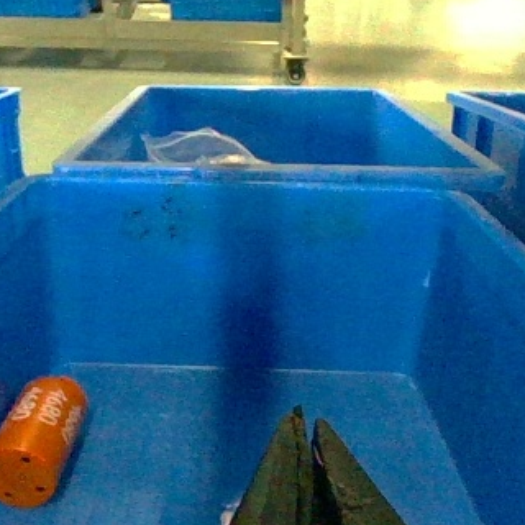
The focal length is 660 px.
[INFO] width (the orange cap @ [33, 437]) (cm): 4.5
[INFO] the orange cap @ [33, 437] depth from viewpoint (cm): 38.1
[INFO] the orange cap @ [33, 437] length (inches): 3.4
